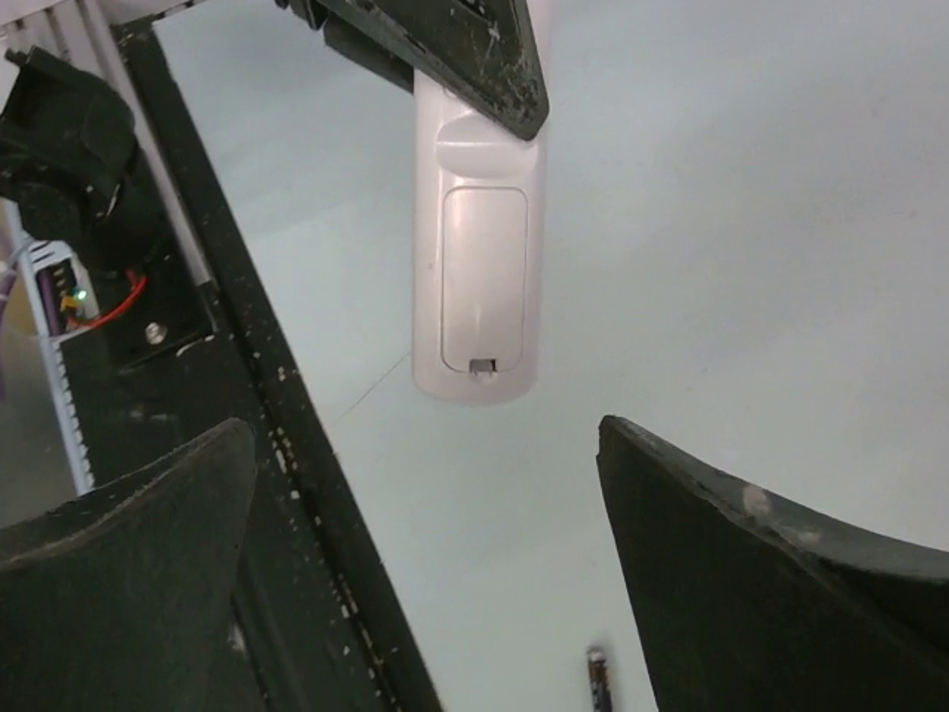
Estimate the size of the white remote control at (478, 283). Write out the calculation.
Actual size ≈ 9.5 cm
Edges: (478, 404), (479, 113)
Size in the image = √((479 − 478)² + (404 − 113)²) = 291 px
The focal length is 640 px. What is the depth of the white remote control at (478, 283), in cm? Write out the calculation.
Depth = focal length × actual size ÷ size in the image = 640 × 9.5 ÷ 291 = 20.9 cm
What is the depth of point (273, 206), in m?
0.490
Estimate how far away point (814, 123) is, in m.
0.472
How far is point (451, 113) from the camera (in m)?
0.201
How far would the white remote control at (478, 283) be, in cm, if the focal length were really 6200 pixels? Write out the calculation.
Depth = focal length × actual size ÷ size in the image = 6200 × 9.5 ÷ 291 = 202.4 cm
